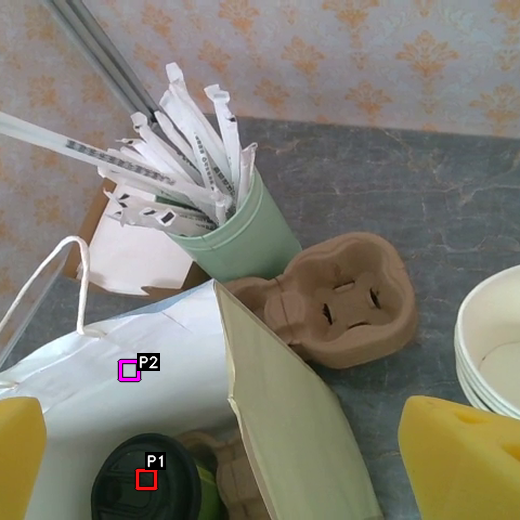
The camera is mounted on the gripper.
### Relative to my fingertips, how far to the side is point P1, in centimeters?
5.5 cm left

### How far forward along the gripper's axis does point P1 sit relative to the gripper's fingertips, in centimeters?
14.0 cm

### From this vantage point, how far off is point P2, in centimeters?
27.0 cm

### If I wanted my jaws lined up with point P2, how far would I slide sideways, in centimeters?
5.8 cm left

